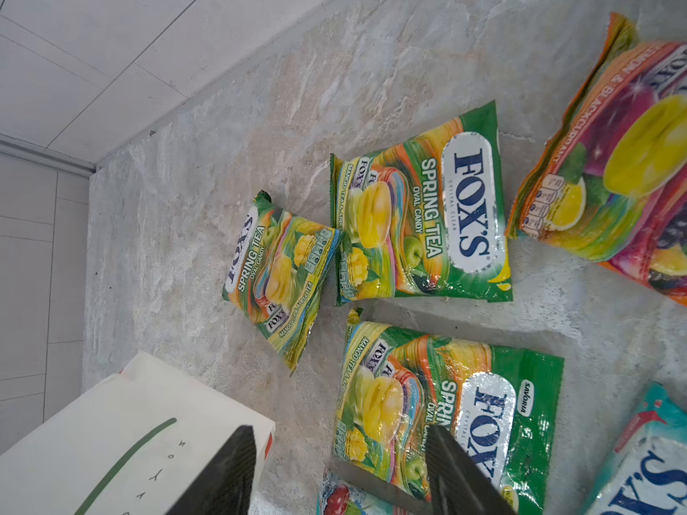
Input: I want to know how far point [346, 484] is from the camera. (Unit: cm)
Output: 25.4cm
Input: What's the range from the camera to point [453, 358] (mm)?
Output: 213mm
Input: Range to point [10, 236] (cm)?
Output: 58.5cm
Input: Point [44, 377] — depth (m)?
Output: 0.595m
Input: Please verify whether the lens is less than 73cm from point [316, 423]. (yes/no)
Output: yes
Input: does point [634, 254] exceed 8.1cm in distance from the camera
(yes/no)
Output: yes
